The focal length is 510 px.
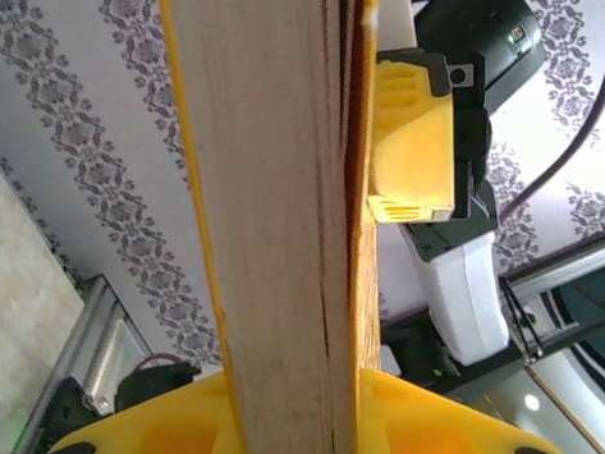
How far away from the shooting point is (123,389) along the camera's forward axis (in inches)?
17.78

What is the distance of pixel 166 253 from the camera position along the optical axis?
0.736 meters

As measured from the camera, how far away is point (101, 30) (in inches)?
24.19

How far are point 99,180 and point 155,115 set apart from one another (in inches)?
4.72

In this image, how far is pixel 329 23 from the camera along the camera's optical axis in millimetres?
44

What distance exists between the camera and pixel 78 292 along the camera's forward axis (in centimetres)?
68.9

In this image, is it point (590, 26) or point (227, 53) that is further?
point (590, 26)

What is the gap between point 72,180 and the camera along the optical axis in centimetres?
67.7

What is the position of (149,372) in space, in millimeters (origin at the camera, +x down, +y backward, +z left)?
(130, -451, 137)

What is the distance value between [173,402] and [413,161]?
0.304ft

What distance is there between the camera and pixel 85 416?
1.733ft

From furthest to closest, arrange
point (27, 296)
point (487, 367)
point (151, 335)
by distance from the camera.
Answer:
point (151, 335), point (27, 296), point (487, 367)

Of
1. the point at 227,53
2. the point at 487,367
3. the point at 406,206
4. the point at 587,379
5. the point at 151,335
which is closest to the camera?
the point at 227,53

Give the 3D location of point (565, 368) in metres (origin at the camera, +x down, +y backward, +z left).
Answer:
(0.986, -3.520, -1.835)

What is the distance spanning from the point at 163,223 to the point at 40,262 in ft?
0.588

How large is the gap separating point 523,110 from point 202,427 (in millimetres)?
770

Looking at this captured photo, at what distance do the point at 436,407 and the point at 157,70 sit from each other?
0.645m

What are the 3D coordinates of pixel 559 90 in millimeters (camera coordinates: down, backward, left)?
(-201, -730, -378)

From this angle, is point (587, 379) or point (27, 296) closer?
point (27, 296)

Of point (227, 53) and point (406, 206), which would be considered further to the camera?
point (406, 206)

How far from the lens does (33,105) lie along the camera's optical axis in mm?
634

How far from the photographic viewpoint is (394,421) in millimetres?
73

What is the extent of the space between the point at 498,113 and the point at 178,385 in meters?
0.575
